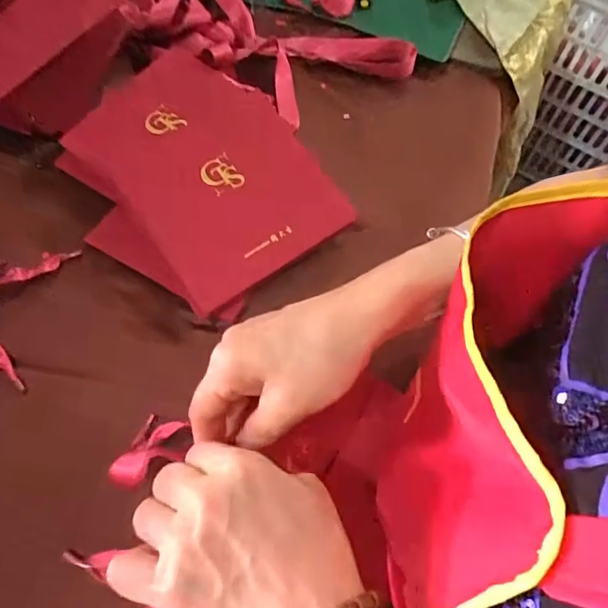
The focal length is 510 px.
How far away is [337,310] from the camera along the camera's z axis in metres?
0.252

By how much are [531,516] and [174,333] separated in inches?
10.48

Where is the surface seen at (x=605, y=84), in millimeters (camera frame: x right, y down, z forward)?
(502, -366, 845)

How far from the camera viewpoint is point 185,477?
0.234 metres

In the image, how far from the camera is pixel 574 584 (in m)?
0.140

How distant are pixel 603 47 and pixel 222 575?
36.63 inches

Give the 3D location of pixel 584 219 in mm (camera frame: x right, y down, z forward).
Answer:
(127, -38, 229)

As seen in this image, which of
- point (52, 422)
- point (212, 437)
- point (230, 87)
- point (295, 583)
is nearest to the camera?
point (295, 583)

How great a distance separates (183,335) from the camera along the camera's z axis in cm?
36.9

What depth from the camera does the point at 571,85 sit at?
0.880 metres

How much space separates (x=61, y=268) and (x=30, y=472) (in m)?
0.147

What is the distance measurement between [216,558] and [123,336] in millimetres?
201

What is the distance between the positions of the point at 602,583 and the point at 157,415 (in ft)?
0.948

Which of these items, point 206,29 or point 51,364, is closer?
point 51,364

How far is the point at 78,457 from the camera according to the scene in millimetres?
345

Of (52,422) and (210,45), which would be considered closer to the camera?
(52,422)

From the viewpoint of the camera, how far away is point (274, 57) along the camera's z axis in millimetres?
478

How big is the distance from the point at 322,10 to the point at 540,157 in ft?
2.459

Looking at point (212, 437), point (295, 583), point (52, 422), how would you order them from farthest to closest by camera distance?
point (52, 422) > point (212, 437) > point (295, 583)

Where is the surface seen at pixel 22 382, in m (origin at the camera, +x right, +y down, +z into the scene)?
(-0.195, 0.054, 0.352)

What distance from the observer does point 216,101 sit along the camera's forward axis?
426mm

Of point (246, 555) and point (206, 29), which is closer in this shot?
point (246, 555)

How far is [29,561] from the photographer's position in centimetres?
31.6
